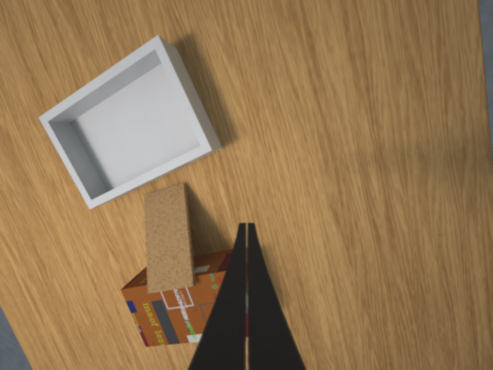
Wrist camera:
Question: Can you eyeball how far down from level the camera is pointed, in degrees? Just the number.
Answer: 73

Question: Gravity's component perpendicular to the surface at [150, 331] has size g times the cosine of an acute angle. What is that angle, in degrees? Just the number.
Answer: 0

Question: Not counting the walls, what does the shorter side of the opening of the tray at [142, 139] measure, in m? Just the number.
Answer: 0.09

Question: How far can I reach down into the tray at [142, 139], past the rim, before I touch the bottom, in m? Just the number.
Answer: 0.02

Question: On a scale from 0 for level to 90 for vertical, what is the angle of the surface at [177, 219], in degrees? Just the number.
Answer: 28

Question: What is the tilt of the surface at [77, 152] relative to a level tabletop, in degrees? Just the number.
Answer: 90

